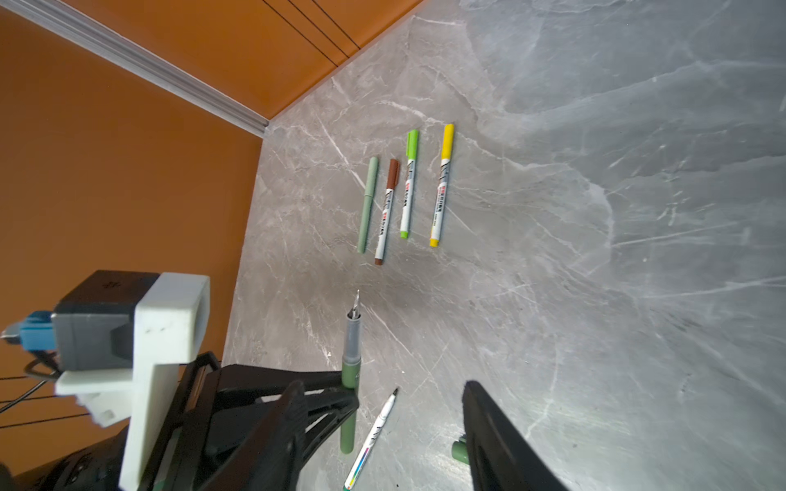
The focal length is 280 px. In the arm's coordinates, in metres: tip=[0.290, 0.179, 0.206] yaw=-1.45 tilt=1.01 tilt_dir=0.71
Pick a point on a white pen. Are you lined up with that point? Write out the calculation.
White pen: at (394, 162)
Where the gripper would land, going straight down: (538, 362)
Gap right in the image ≈ -0.146 m
Gap up in the image ≈ 0.238 m
Image right, in the arm's axes = (cos(yaw), sin(yaw)) = (cos(-1.45), sin(-1.45)) = (0.121, -0.993)
Image up, in the arm's axes = (-sin(yaw), cos(yaw)) = (0.993, 0.121)
Move = gap right * image right + gap up * image up = -0.146 * (0.121, -0.993) + 0.238 * (0.993, 0.121) = (0.219, 0.174) m
New position = tip + move = (0.290, 0.179) + (0.219, 0.174) = (0.509, 0.353) m
Length of the move = sqrt(0.219^2 + 0.174^2) = 0.280 m
Lined up (within 0.02 m)? 0.280 >= 0.02, so no
